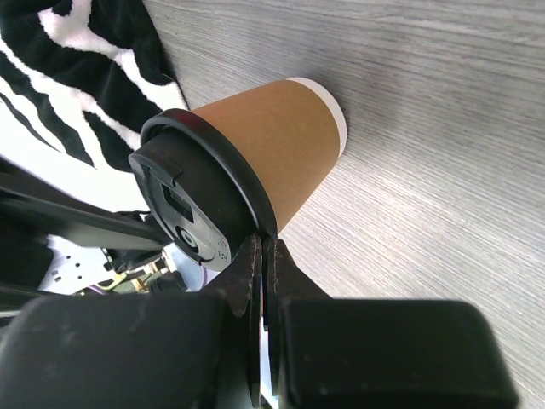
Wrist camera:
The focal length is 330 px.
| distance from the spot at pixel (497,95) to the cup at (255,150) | 9.8 cm. |
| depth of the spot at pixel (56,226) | 17.7 cm. |
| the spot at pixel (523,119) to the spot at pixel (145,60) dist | 33.7 cm. |
